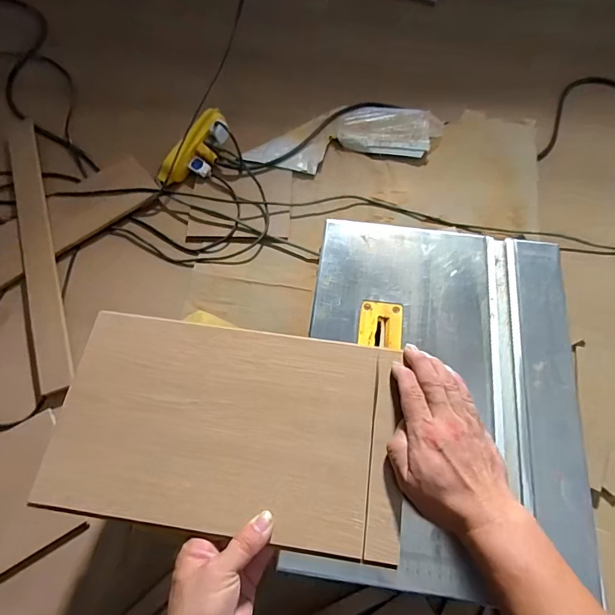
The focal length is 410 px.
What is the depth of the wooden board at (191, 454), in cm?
41.3
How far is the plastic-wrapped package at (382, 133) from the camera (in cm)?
95.7
